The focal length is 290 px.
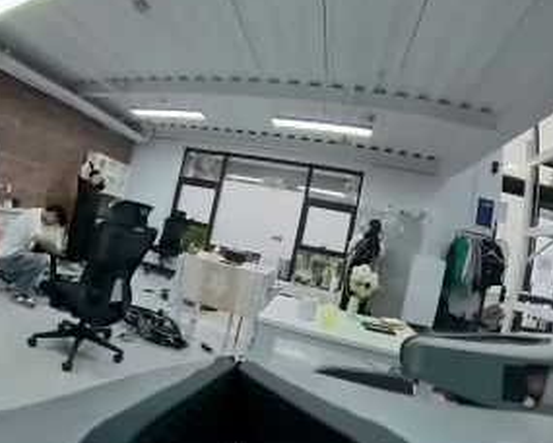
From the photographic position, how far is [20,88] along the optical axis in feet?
9.834

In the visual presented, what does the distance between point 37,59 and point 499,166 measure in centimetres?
771.9

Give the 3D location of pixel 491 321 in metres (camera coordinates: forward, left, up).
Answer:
(4.239, -3.551, -1.611)

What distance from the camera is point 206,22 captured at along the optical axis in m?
2.402

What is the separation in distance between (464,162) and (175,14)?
172.05 inches

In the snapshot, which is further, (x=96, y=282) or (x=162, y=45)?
(x=162, y=45)

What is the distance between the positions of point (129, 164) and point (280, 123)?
10.809 feet

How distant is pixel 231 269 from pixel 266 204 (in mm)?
2638

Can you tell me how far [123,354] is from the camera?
1.825m

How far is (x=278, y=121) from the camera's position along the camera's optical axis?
368.3 centimetres

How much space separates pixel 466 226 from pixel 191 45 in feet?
16.312

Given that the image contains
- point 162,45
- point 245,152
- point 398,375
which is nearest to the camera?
point 398,375

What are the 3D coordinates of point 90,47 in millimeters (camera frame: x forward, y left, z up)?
(2858, 2249, 2190)

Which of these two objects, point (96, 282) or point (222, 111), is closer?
point (96, 282)

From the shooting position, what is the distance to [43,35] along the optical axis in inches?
99.10

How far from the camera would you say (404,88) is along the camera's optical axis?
303.4cm

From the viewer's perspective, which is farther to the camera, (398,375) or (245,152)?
(245,152)

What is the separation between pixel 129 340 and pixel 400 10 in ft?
11.311

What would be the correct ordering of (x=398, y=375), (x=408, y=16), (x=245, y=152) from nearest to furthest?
1. (x=398, y=375)
2. (x=408, y=16)
3. (x=245, y=152)

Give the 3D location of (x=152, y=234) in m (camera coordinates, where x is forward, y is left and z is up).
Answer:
(1.878, 0.843, -0.089)

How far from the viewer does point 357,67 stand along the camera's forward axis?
2.828 metres

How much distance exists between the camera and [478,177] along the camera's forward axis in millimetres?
4747

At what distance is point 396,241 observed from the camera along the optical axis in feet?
14.918
